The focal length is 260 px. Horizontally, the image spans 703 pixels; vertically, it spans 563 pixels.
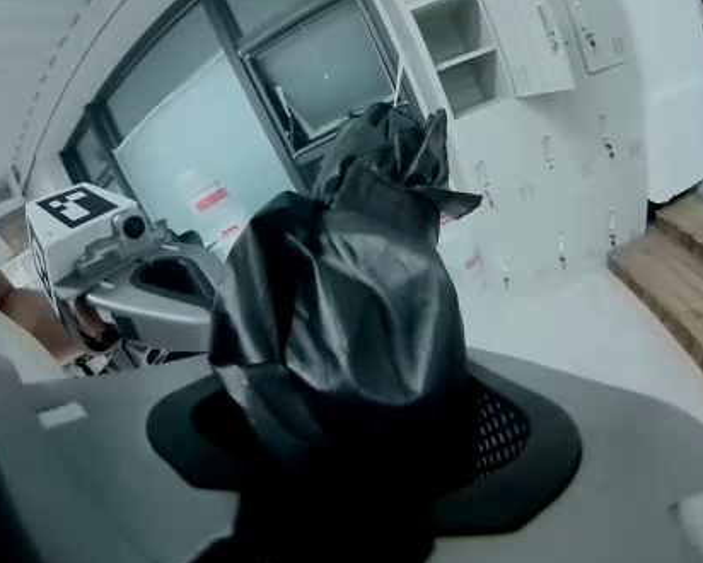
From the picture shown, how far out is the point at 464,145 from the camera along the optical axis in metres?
0.796

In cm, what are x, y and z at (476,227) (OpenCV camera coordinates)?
(55.0, -22.0, 103.6)

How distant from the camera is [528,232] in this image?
0.963 meters

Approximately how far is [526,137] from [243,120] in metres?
1.707

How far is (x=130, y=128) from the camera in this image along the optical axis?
1646mm

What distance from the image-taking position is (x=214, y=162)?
1694 mm

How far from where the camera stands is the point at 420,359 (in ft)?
0.254

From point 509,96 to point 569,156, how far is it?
347mm

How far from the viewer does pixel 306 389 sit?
7.6cm

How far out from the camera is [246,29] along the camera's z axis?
115.6 cm

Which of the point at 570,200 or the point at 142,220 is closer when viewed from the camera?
the point at 142,220

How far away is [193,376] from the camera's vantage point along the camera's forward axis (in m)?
0.077

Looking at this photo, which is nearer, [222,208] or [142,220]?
[142,220]

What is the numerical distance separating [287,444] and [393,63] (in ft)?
5.762

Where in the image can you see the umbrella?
(338, 287)

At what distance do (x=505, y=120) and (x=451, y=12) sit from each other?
0.627 meters

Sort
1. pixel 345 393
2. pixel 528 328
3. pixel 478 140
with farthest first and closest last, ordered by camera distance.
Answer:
pixel 528 328 > pixel 478 140 > pixel 345 393

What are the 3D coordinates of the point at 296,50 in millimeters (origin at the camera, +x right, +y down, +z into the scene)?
(-387, -1461, 1225)
